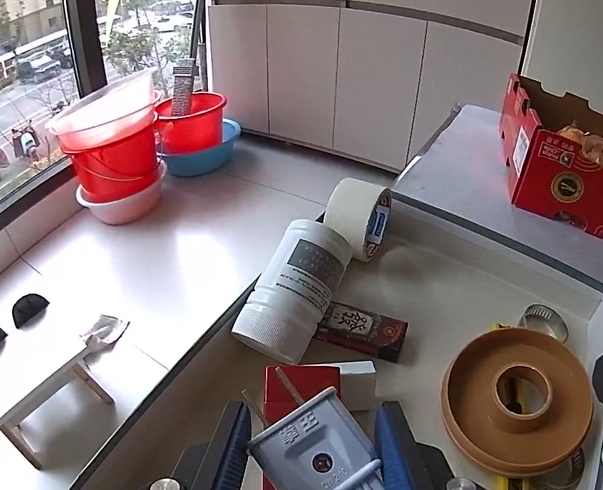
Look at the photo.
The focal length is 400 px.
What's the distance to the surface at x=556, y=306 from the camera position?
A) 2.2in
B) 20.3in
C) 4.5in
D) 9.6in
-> D
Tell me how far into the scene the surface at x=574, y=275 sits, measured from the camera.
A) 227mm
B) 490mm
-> A
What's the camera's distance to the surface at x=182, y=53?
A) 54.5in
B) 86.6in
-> A
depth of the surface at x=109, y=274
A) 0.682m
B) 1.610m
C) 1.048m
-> C
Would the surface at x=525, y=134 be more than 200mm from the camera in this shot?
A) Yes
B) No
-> A
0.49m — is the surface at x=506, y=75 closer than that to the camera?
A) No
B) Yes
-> A
